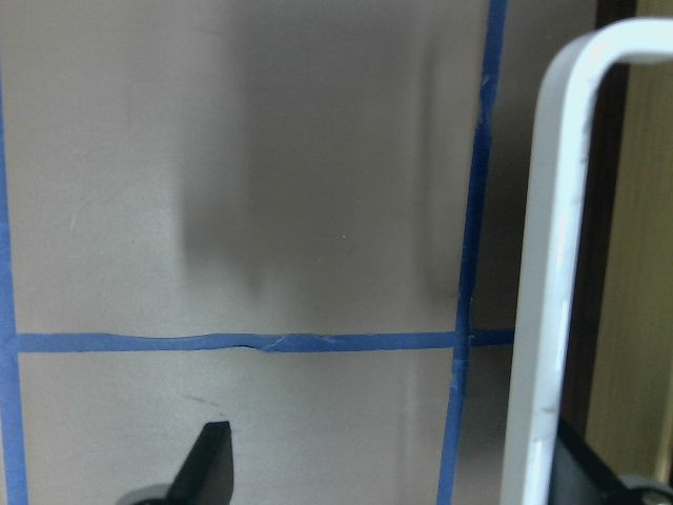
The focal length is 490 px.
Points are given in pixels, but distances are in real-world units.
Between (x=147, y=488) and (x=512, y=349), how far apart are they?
0.745 ft

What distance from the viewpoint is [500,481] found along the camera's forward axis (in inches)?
12.48

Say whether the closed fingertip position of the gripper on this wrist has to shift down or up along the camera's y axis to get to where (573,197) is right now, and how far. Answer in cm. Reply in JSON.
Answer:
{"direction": "up", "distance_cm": 7.4}

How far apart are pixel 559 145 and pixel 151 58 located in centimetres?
18.8

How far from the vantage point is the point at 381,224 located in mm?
269

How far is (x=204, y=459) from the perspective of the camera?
12.2 cm

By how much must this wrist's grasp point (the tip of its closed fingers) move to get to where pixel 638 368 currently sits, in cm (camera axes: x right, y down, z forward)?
(9.3, -1.7, 1.2)

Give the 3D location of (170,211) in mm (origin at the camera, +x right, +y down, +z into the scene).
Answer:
(-85, -21, 246)

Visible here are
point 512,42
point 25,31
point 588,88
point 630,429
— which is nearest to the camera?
point 588,88

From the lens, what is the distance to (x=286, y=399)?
0.278 metres

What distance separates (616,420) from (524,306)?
0.073m

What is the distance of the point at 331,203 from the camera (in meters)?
0.261

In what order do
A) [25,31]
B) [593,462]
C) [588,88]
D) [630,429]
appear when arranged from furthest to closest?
[25,31], [630,429], [588,88], [593,462]

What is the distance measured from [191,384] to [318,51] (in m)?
0.187

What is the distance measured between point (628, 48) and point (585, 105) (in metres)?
0.022

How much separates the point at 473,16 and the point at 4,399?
31.3 cm

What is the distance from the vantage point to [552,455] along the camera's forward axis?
0.429ft

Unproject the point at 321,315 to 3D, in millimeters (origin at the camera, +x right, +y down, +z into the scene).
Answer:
(-10, 34, 272)

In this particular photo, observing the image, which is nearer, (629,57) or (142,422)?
(629,57)

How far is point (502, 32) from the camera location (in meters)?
0.261

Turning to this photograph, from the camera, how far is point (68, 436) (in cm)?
25.8

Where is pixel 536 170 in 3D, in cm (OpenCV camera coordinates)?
(5.9, -2.5, 14.6)

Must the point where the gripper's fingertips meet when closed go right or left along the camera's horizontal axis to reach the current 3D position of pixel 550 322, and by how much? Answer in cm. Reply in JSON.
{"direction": "right", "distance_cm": 4.8}

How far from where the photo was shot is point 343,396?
28.4cm

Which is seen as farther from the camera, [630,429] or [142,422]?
[142,422]

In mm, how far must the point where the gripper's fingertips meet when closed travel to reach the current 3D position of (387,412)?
138

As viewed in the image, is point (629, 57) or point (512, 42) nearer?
point (629, 57)
